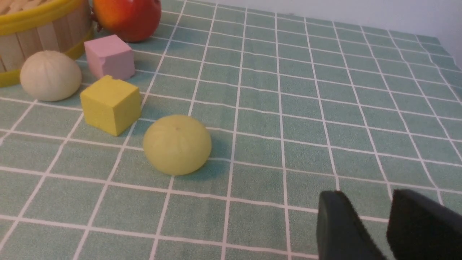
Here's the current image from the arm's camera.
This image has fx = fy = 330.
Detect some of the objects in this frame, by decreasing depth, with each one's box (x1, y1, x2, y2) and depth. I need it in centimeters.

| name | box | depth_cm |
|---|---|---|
| pink cube | [84, 35, 135, 80] | 32.8 |
| wooden basket | [0, 0, 93, 87] | 30.6 |
| beige round object | [20, 51, 82, 101] | 29.7 |
| yellow cube | [80, 75, 141, 136] | 27.5 |
| pale yellow round object | [143, 115, 212, 176] | 25.6 |

